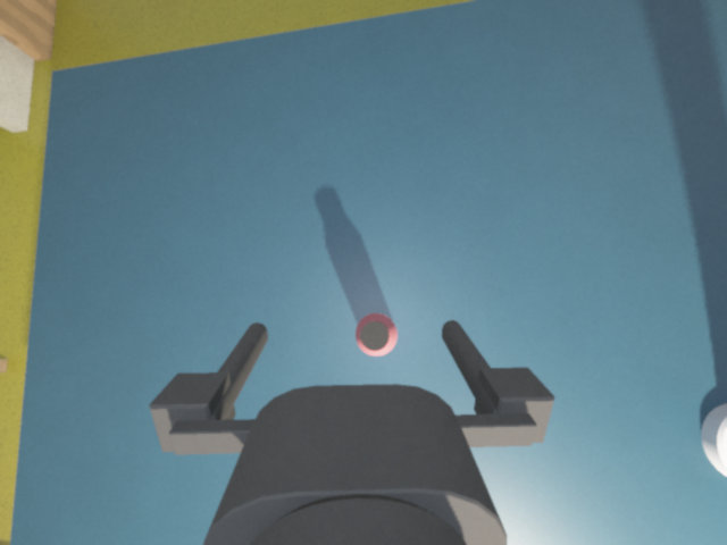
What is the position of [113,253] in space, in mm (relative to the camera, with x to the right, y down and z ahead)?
(-394, -29, 454)

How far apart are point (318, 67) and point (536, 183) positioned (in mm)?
386

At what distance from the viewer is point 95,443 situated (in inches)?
16.19

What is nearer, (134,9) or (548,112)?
(548,112)

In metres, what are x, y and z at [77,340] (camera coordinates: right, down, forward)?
(-0.433, 0.102, 0.437)

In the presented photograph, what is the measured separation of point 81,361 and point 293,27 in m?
1.42

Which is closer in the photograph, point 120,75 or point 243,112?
point 243,112

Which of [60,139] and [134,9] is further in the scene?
[134,9]

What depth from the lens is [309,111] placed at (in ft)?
1.51

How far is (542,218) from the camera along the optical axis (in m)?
0.40

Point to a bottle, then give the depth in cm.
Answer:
(376, 334), 29.6 cm

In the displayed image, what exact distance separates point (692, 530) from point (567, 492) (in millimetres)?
138

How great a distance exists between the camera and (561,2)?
450 mm

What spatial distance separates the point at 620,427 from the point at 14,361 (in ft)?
6.00

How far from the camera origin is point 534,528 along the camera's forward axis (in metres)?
0.35

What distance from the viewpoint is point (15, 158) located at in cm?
125.0

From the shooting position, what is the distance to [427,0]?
118.7 cm

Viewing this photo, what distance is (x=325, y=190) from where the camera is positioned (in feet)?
1.44
